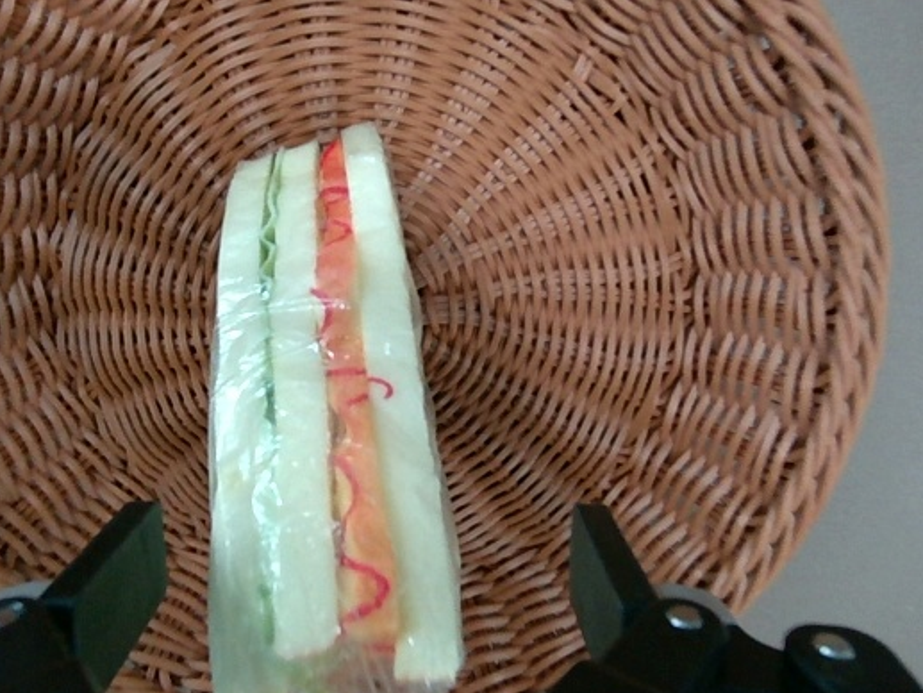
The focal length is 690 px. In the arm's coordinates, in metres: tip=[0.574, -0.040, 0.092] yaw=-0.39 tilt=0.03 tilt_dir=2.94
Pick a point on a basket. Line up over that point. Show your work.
Basket: pixel (652, 213)
Going straight down, the gripper lands at: (373, 515)
Gap right in the picture ≈ 0.086 m
Gap up in the picture ≈ 0.065 m
Picture right, in the arm's axes = (cos(yaw), sin(yaw)) = (cos(-0.39), sin(-0.39)) = (0.925, -0.380)
Picture up, in the arm's axes = (-sin(yaw), cos(yaw)) = (0.380, 0.925)
Move = gap right × picture right + gap up × picture up = 0.086 × (0.925, -0.380) + 0.065 × (0.380, 0.925) = (0.104, 0.027) m
New position = tip + move = (0.574, -0.040) + (0.104, 0.027) = (0.678, -0.013) m
Distance to move = √(0.104² + 0.027²) = 0.107 m
Lined up before moving (within 0.02 m)? 0.107 ≥ 0.02, so no
